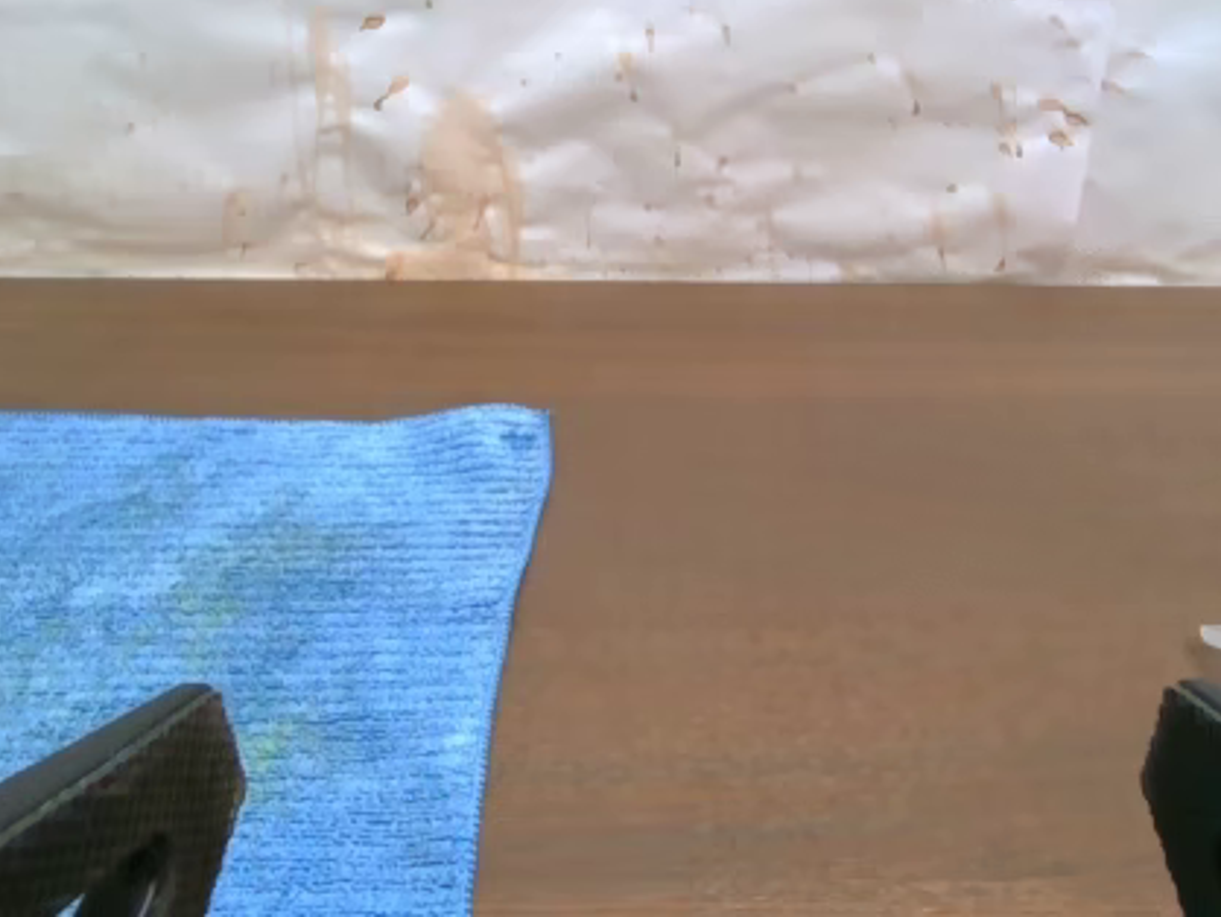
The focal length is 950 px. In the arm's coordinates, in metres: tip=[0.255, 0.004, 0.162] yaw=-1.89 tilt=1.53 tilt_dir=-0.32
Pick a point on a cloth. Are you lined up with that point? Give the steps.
Cloth: pixel (138, 629)
Where the gripper would land if lowered straight down: below the picture
Offset right in the picture ~ -0.198 m
Offset up in the picture ~ 0.177 m
Picture right, in the arm's axes = (cos(yaw), sin(yaw)) = (cos(-1.89), sin(-1.89)) = (-0.314, -0.949)
Picture up, in the arm's axes = (-sin(yaw), cos(yaw)) = (0.949, -0.314)
Move = offset right * picture right + offset up * picture up = -0.198 * (-0.314, -0.949) + 0.177 * (0.949, -0.314) = (0.230, 0.132) m
Goal = tip + move = (0.255, 0.004) + (0.230, 0.132) = (0.485, 0.136) m
Distance to move = sqrt(0.230**2 + 0.132**2) = 0.265 m
Lined up (within 0.02 m)? 0.265 >= 0.02, so no
